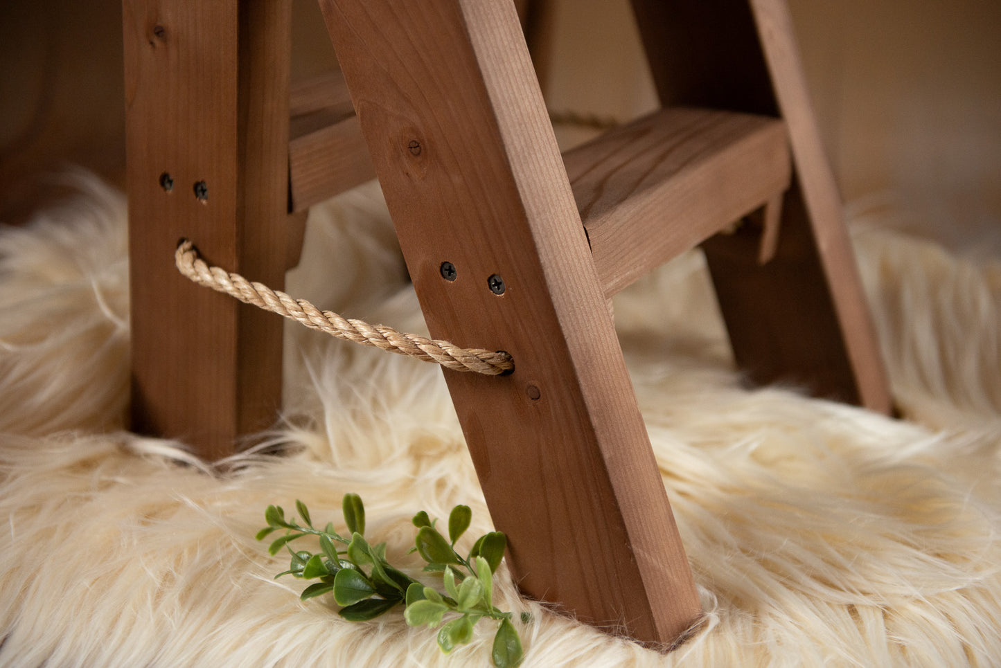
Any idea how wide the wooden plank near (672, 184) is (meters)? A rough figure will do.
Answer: 0.09 meters
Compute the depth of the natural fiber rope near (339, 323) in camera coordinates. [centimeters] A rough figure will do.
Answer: 68 centimeters
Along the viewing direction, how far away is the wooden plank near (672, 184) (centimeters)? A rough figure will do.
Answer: 76 centimeters
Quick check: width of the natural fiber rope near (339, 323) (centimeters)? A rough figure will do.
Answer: 1 centimeter
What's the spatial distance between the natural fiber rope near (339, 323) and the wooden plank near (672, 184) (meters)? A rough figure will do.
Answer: 0.22 meters
